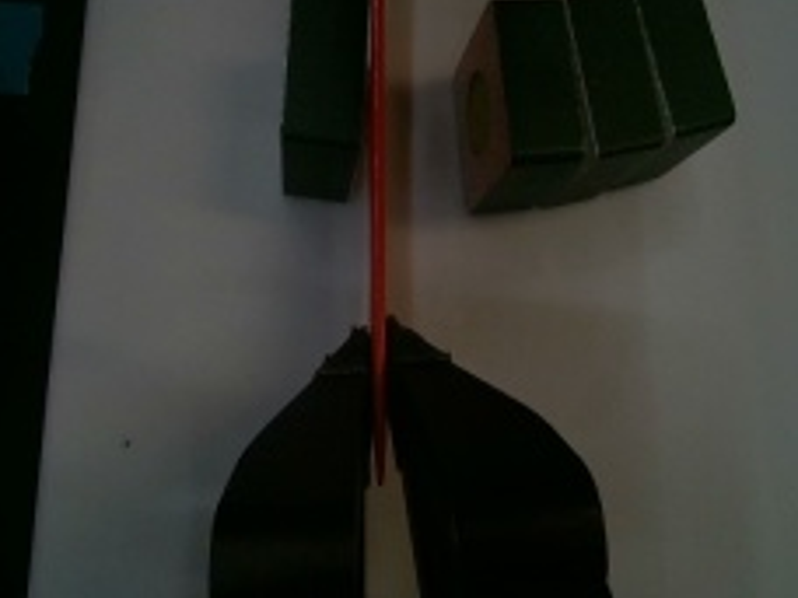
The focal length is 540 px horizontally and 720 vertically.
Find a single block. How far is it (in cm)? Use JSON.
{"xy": [323, 82], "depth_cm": 12.0}
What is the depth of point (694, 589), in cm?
14.4
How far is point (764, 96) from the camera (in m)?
0.174
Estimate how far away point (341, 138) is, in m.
0.118
